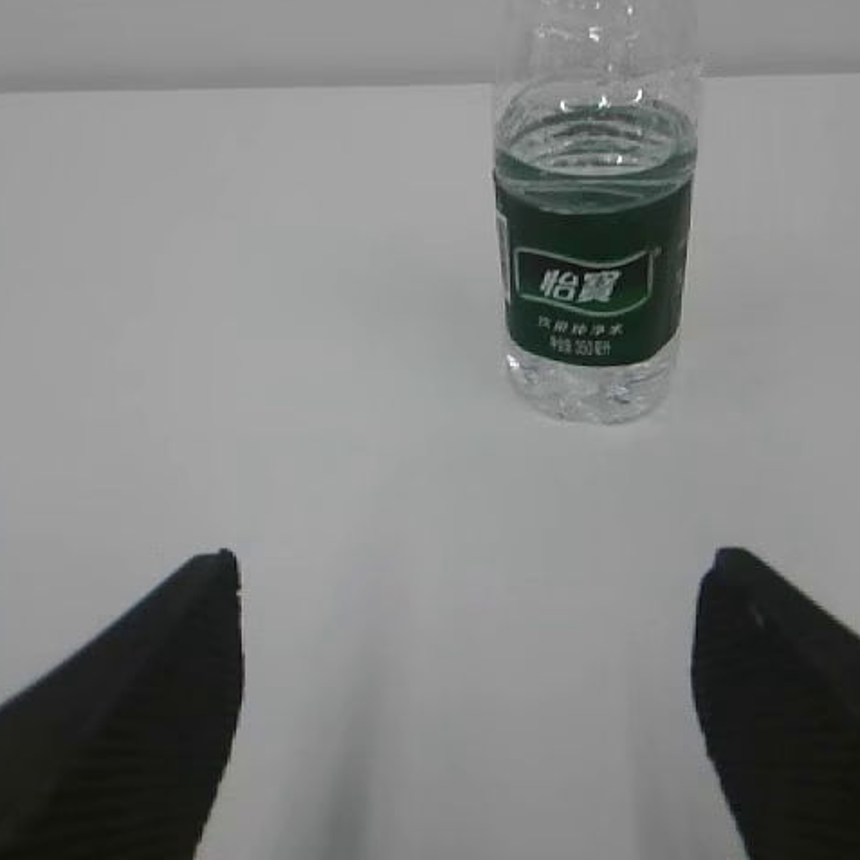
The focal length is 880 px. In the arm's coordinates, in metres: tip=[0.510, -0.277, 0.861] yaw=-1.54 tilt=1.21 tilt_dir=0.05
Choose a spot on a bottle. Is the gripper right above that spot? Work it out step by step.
Bottle: pixel (597, 265)
Going straight down, the gripper lands at: (474, 850)
Offset right in the image: about 0.040 m
Offset up in the image: about 0.139 m
Image right, in the arm's axes = (cos(yaw), sin(yaw)) = (cos(-1.54), sin(-1.54)) = (0.031, -1.000)
Image up, in the arm's axes = (-sin(yaw), cos(yaw)) = (1.000, 0.031)
Move = offset right * image right + offset up * image up = 0.040 * (0.031, -1.000) + 0.139 * (1.000, 0.031) = (0.140, -0.036) m
Target = tip + move = (0.510, -0.277) + (0.140, -0.036) = (0.650, -0.313) m
Distance to move = sqrt(0.140^2 + (-0.036)^2) = 0.145 m
Lined up (within 0.02 m)? 0.145 >= 0.02, so no
